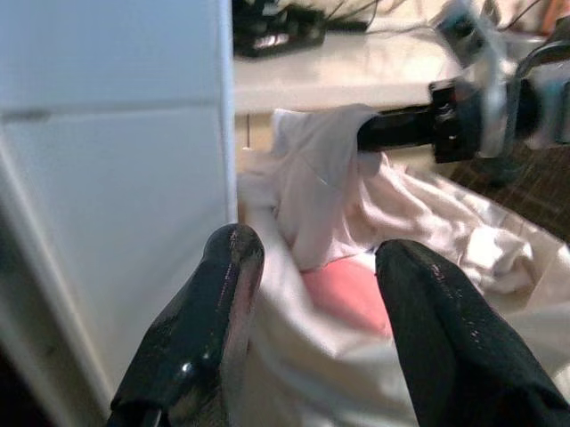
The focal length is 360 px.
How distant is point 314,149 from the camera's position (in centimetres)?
34.1

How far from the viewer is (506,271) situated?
0.384 meters

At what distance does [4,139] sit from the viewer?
0.193m

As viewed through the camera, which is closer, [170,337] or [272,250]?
[170,337]

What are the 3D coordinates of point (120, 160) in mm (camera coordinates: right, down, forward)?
(-105, -33, 227)

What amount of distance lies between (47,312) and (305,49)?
71.7 centimetres

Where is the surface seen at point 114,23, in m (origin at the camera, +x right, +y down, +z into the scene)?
(-0.089, -0.097, 0.184)

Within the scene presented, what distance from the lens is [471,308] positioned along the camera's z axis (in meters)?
0.065

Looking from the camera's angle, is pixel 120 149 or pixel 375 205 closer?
pixel 120 149

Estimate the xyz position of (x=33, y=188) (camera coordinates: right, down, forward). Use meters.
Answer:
(-0.153, -0.015, 0.216)

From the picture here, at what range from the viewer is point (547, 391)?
56 millimetres

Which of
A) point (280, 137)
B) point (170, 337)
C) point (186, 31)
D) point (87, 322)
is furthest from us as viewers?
point (280, 137)

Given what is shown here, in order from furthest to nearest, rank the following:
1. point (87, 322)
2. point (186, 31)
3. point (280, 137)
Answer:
1. point (280, 137)
2. point (87, 322)
3. point (186, 31)

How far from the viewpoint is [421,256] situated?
0.082 meters

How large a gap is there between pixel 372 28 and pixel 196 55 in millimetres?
848

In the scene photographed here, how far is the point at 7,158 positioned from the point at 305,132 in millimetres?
243

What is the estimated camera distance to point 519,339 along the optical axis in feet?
0.205

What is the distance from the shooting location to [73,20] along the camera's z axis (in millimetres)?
177

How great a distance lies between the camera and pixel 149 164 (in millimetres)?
235

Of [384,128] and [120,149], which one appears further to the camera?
[384,128]

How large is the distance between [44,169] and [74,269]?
0.082 m

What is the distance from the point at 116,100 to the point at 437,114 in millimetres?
219

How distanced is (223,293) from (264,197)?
0.335m
